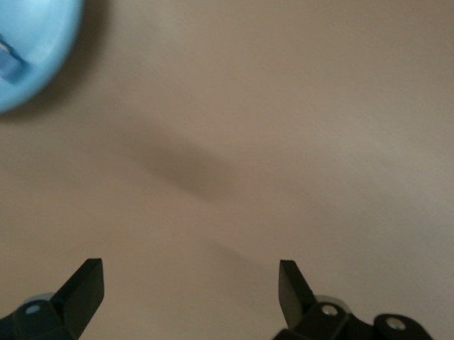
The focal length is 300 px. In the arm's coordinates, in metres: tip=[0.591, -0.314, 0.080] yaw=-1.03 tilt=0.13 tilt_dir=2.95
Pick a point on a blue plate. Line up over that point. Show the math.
Blue plate: at (33, 12)
Going straight down, the gripper lands at: (206, 220)
Gap right in the picture ≈ -0.125 m
Gap up in the picture ≈ 0.164 m
Picture right, in the arm's axes = (cos(yaw), sin(yaw)) = (cos(-1.03), sin(-1.03)) = (0.515, -0.857)
Picture up, in the arm's axes = (-sin(yaw), cos(yaw)) = (0.857, 0.515)
Move = gap right · picture right + gap up · picture up = -0.125 · (0.515, -0.857) + 0.164 · (0.857, 0.515) = (0.076, 0.192) m
New position = tip + move = (0.591, -0.314) + (0.076, 0.192) = (0.667, -0.122) m
Length of the move = √(0.076² + 0.192²) = 0.206 m
Lined up before moving (within 0.02 m)? 0.206 ≥ 0.02, so no
